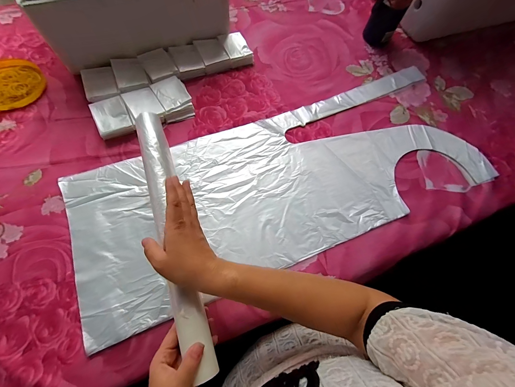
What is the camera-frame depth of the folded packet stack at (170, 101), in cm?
52.7
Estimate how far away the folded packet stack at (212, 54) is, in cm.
58.7
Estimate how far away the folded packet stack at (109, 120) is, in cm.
49.5
